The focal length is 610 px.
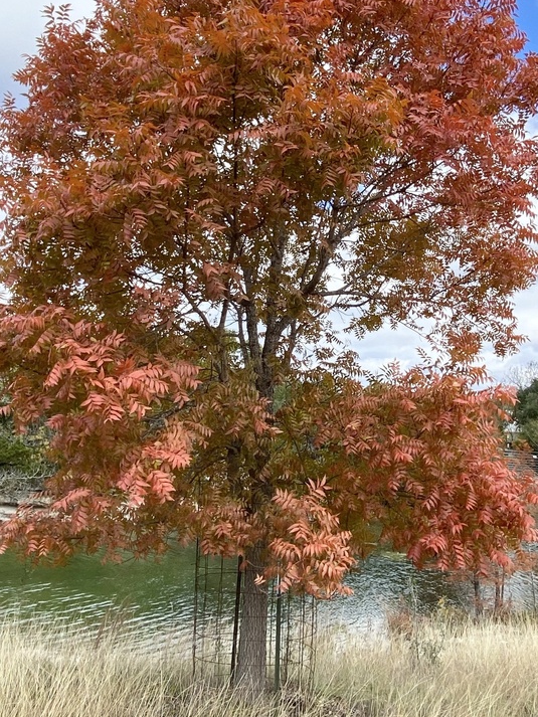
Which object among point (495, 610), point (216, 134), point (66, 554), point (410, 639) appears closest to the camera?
point (216, 134)

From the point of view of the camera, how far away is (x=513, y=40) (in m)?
4.66

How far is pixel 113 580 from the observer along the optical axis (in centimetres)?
1752

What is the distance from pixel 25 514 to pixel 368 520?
7.61 feet

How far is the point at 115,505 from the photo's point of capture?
3778mm

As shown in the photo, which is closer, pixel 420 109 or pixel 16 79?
pixel 420 109

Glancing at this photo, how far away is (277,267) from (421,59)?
6.39 ft

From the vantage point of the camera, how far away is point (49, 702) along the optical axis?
4453 millimetres

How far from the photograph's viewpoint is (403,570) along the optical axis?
67.7ft

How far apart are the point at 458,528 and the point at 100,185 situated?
2.98 m

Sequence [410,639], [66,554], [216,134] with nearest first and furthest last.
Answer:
[216,134]
[66,554]
[410,639]

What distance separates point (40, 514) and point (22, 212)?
6.54ft

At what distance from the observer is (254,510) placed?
4.68 m

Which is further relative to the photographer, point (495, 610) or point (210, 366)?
point (495, 610)

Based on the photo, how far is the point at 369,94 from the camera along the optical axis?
3.59 metres

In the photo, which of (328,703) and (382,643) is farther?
(382,643)

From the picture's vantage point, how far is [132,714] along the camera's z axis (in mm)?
4565

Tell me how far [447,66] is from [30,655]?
6068mm

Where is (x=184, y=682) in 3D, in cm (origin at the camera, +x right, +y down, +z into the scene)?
(-74, 285, 573)

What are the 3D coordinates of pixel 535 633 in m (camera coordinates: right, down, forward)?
(3.66, 3.74, 8.64)

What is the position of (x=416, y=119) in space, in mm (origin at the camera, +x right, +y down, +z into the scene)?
(963, -1561, 3852)

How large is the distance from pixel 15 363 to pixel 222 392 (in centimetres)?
132

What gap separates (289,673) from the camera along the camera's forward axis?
6036 mm
